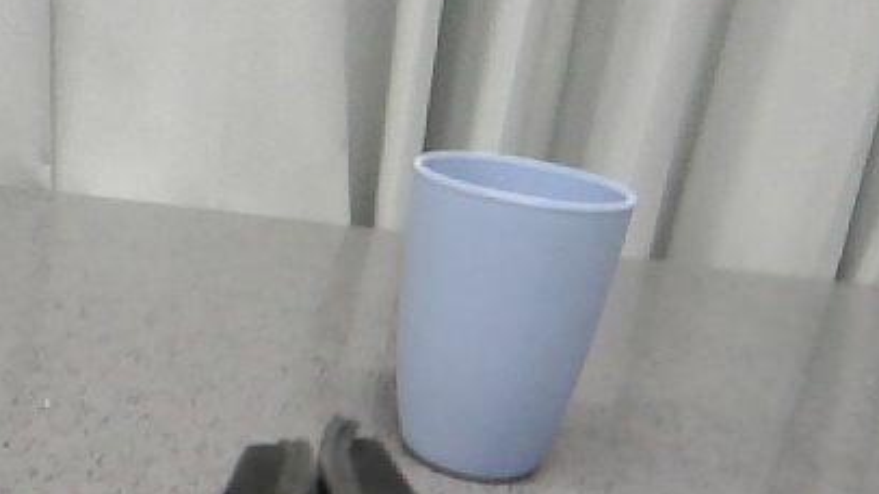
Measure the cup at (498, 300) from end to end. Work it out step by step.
Real span ≈ 12.5 cm
Edge pixels: (460, 475), (530, 158)
Span in the image = √((530 − 460)² + (475 − 158)²) = 325 px
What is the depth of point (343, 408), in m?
0.426
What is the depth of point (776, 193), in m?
0.741
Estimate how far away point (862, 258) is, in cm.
76.4
